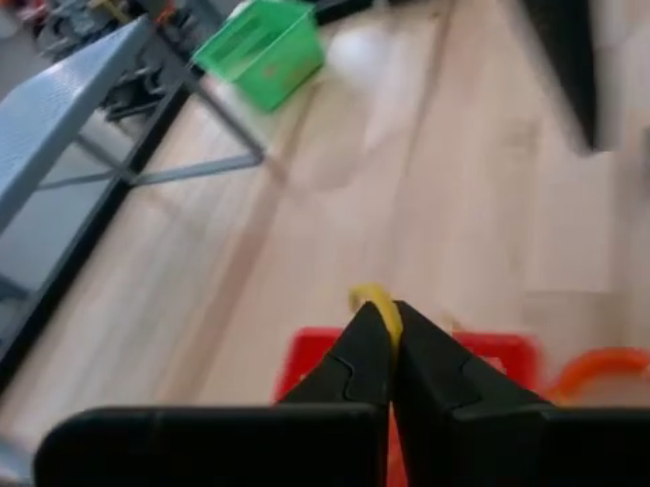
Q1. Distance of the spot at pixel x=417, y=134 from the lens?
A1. About 33.8 cm from the camera.

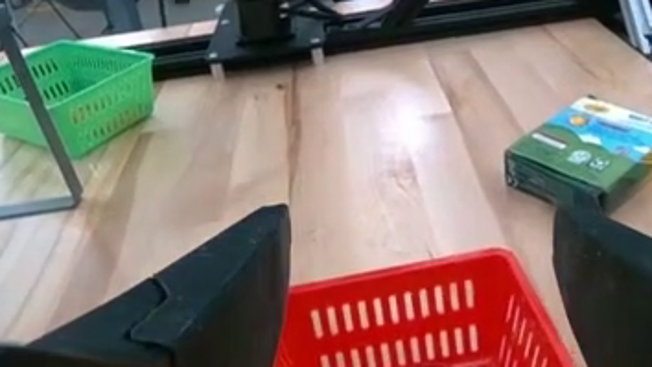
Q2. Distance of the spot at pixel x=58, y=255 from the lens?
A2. About 42.1 cm from the camera.

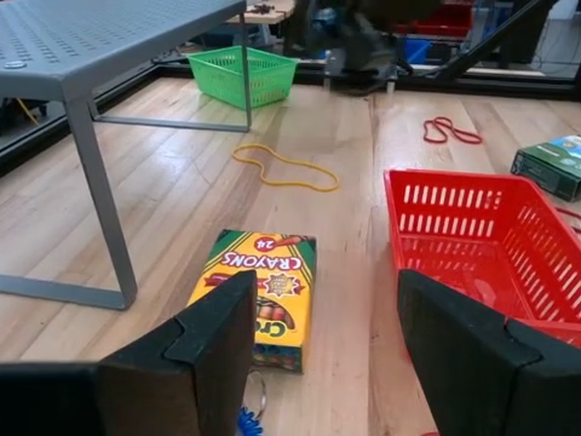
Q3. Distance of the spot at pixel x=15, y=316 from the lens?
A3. About 26.2 cm from the camera.

